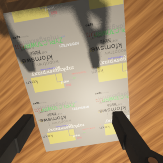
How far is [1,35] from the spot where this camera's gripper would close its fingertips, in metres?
0.187

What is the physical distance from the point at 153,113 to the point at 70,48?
21.5 cm

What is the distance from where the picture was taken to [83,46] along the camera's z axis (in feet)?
0.579

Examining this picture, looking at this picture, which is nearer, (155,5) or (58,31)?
(58,31)

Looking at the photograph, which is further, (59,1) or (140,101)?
(140,101)

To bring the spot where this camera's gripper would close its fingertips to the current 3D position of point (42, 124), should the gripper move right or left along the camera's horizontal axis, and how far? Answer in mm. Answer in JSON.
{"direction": "left", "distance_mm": 60}

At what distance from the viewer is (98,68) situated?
0.612ft

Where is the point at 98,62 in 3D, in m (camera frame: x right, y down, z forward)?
(0.026, -0.028, 0.184)

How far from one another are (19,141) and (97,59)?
0.139 meters

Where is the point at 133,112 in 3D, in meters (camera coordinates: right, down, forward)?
(0.107, 0.064, 0.251)

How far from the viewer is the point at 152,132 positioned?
0.267 metres

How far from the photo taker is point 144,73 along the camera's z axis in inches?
8.98

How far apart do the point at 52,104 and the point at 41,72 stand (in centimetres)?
5.6

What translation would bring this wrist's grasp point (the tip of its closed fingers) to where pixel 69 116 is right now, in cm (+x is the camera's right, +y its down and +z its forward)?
(-1.2, 2.2, 8.7)

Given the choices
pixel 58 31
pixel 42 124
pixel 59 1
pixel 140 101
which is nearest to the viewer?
pixel 58 31

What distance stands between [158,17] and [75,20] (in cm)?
14.1

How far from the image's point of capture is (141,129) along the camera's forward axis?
26.4 centimetres

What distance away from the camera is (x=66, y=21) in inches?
6.55

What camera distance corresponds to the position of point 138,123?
0.850 ft

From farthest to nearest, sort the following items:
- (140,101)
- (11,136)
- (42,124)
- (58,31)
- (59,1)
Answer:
(140,101)
(42,124)
(59,1)
(58,31)
(11,136)

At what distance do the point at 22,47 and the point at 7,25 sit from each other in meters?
0.033

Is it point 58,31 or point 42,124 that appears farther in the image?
point 42,124

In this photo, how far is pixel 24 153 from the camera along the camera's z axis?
0.272 metres

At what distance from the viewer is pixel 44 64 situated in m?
0.182

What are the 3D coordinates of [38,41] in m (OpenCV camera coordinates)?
(-0.061, -0.057, 0.173)

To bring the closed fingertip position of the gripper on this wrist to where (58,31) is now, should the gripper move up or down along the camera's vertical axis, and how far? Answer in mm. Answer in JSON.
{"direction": "up", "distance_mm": 107}

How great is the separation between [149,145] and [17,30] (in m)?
0.345
